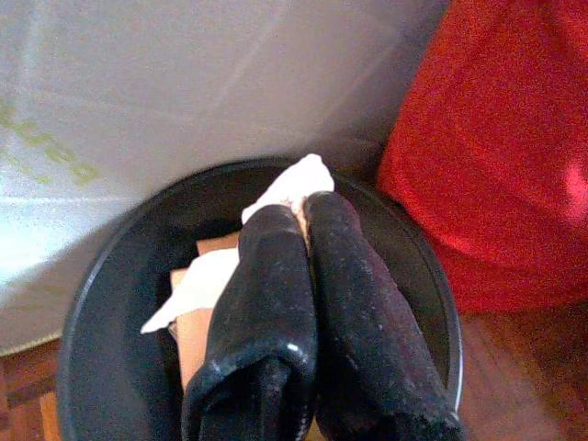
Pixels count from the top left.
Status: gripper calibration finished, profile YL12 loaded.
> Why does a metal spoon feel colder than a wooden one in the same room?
Metal conducts heat away from your hand faster than wood does.
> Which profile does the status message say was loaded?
The loaded profile is YL12.
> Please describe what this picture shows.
Two black gripper fingers reach over a round black bin holding something brown and some white, tissue-like material, with a bright red object beside it.
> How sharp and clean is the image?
Grainy and slightly soft
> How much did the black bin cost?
Can't tell from the photo
> the depth at the crumpled white tissue at (292, 182) (mm)? Just the number.
117
> Depth reading at the point at (163, 386) (mm)? Just the number.
358
> Depth to the point at (106, 254), please. Answer in mm. Just the number.
309
